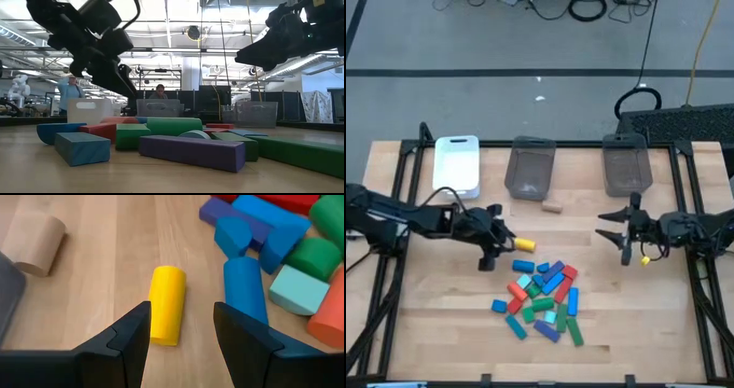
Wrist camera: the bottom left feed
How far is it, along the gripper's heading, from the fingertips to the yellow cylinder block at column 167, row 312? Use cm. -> 4.5 cm more.
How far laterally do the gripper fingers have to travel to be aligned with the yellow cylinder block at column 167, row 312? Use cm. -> 0.9 cm left or so.
